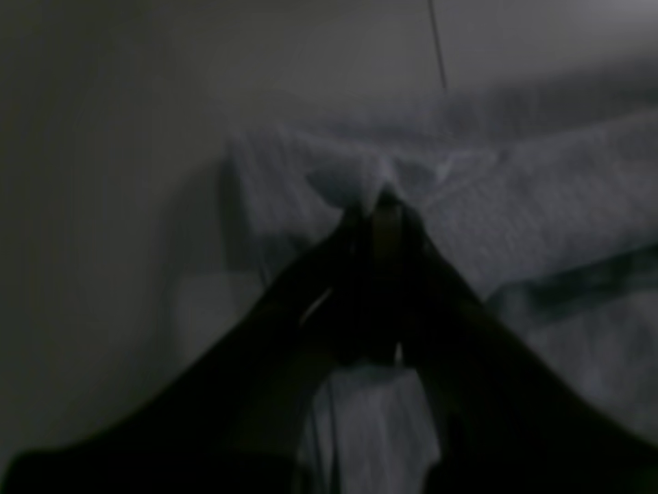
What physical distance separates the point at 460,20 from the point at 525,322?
13.8 centimetres

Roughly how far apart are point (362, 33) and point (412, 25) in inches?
0.88

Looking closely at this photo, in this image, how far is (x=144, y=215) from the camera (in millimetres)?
158

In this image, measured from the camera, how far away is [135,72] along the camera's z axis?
0.161 meters

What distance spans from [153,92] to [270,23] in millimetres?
55

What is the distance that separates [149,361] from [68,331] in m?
0.032

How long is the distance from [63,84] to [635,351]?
26.9 cm

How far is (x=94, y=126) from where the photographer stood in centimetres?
16.0

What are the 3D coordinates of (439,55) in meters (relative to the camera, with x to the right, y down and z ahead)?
(0.049, -0.085, 0.160)

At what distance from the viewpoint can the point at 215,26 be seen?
0.161 m

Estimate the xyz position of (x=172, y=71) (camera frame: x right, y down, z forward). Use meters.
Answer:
(-0.062, -0.071, 0.161)

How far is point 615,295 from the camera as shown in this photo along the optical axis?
158 millimetres

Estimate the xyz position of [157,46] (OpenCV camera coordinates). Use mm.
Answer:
(-68, -81, 161)

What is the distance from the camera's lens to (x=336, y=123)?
15.8 cm

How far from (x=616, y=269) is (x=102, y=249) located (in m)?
0.223

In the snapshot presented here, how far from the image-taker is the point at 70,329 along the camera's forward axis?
15.7 cm

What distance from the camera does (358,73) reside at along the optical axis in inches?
6.27

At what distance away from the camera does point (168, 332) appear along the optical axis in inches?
6.19
